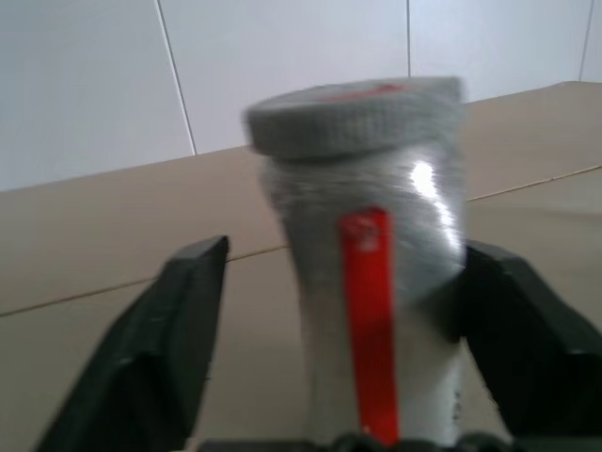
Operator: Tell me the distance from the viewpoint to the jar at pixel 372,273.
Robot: 7.2 centimetres
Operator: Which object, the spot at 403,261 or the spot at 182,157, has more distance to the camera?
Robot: The spot at 182,157
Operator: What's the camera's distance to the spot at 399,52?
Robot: 67.9 centimetres
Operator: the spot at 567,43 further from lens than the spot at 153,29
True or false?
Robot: True
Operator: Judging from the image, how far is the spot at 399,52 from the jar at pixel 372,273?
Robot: 71.2 centimetres
